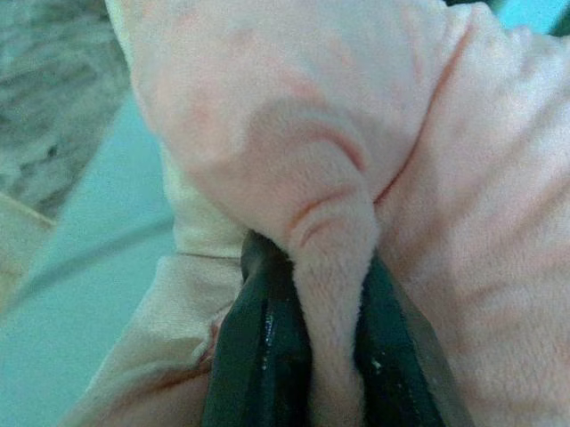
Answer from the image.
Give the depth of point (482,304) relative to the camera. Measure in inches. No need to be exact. About 3 in.
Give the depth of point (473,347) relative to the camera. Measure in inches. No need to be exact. About 3 in.
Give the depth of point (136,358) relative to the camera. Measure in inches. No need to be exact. About 3 in.
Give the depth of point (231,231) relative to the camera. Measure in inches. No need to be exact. About 4 in.
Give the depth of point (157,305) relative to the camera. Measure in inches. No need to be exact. About 4 in.
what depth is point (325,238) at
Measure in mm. About 60 mm.
